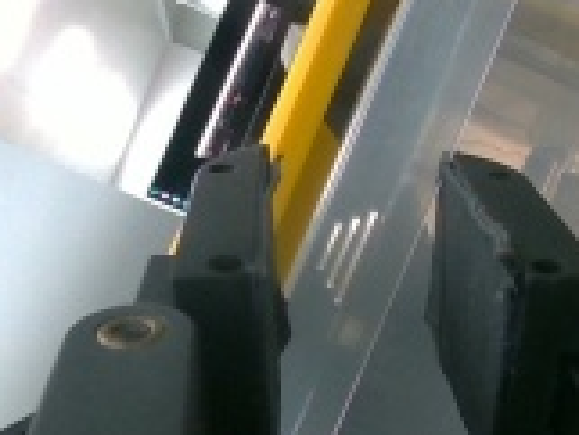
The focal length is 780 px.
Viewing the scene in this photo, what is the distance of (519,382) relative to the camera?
0.288 ft

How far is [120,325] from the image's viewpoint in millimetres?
80

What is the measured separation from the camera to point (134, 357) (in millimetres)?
74

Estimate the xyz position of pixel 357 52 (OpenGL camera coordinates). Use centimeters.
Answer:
(1.3, 3.0, -14.8)

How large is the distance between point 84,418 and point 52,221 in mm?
1517

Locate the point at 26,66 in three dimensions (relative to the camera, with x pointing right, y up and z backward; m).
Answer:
(-0.961, 0.548, -2.927)

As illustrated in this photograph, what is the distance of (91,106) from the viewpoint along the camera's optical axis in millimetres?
3213

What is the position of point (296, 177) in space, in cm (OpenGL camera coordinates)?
(0.1, 0.7, -14.5)

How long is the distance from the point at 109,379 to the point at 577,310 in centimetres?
5.1

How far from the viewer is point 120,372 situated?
2.84 inches

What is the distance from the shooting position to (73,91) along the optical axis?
317.4cm

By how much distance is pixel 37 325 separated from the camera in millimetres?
1474

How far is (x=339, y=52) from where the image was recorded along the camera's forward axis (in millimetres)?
147

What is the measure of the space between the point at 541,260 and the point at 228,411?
3.9 centimetres

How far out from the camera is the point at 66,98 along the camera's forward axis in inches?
123.22
